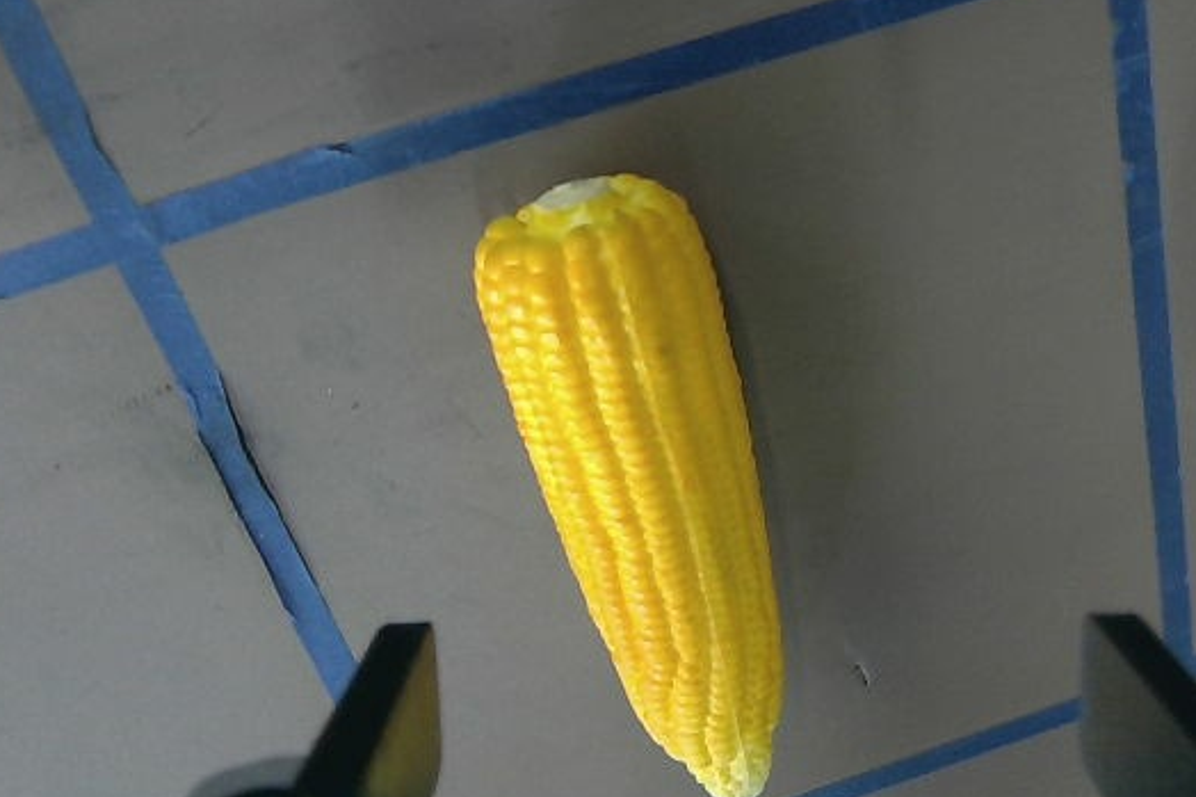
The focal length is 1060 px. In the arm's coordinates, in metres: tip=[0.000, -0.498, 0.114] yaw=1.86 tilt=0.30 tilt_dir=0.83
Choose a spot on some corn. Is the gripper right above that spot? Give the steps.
Corn: at (599, 288)
Spot straight below the gripper: (675, 422)
Gap right in the image ≈ -0.015 m
Gap up in the image ≈ 0.031 m
Image right, in the arm's axes = (cos(yaw), sin(yaw)) = (cos(1.86), sin(1.86)) = (-0.285, 0.958)
Image up, in the arm's axes = (-sin(yaw), cos(yaw)) = (-0.958, -0.285)
Move = gap right * image right + gap up * image up = -0.015 * (-0.285, 0.958) + 0.031 * (-0.958, -0.285) = (-0.025, -0.023) m
Goal = tip + move = (0.000, -0.498) + (-0.025, -0.023) = (-0.025, -0.521) m
Distance to move = sqrt((-0.025)^2 + (-0.023)^2) = 0.034 m
Lined up (within 0.02 m)? 0.034 >= 0.02, so no
